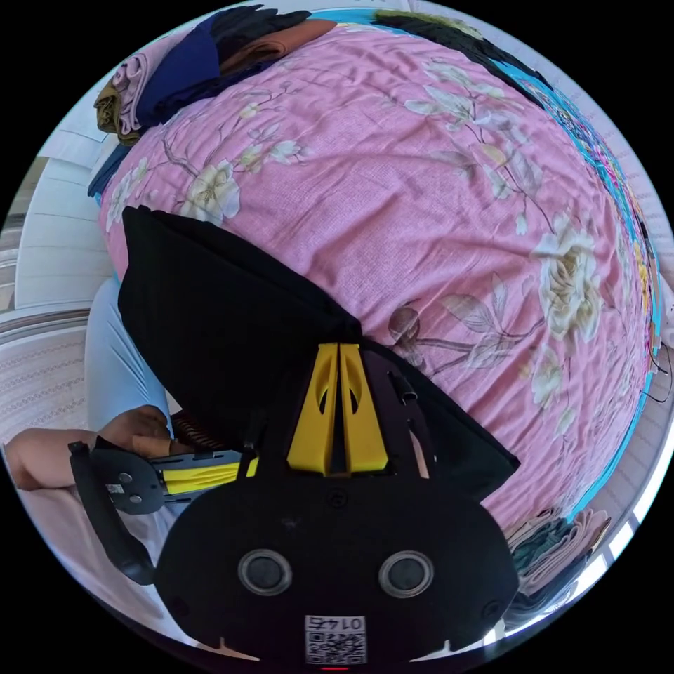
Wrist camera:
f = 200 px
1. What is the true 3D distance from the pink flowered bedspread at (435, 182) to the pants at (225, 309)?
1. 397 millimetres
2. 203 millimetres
2. 203 millimetres
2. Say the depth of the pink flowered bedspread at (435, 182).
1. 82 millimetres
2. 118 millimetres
2. 118 millimetres
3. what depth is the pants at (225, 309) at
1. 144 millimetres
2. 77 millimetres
1. 144 millimetres
